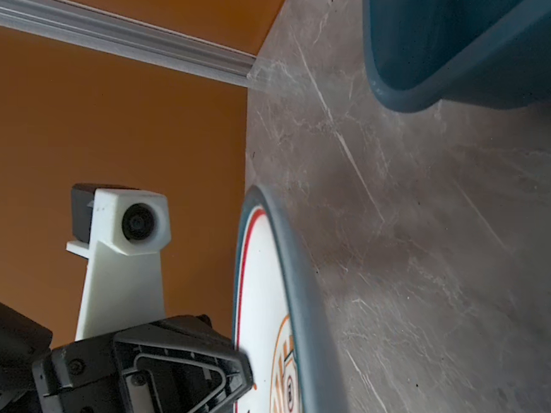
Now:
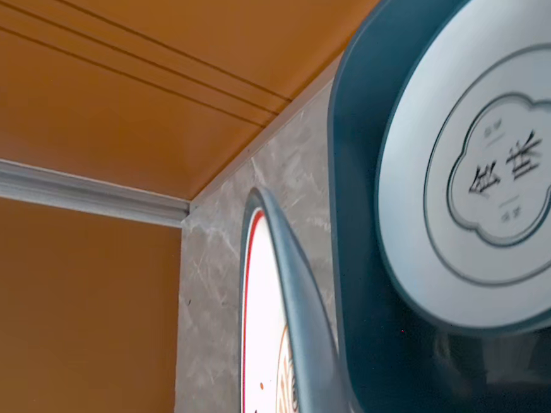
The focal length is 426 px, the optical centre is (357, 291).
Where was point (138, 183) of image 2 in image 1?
[209, 35]
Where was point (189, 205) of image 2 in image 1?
[253, 60]
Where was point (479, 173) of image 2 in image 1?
out of view
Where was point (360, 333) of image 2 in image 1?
[393, 16]
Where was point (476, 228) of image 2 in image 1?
out of view
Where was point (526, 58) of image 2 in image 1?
out of view
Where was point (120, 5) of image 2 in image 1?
out of view
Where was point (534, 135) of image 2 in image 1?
out of view
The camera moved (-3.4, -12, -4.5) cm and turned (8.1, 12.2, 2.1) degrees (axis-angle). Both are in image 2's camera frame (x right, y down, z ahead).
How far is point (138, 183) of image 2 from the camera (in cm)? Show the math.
In image 1: (209, 35)
Lens distortion: small, but non-square pixels can throw off triangulation
Depth by eye ≈ 76.5 cm
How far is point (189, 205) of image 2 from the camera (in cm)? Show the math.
In image 1: (253, 60)
Lens distortion: small, but non-square pixels can throw off triangulation
Depth by eye ≈ 84.6 cm
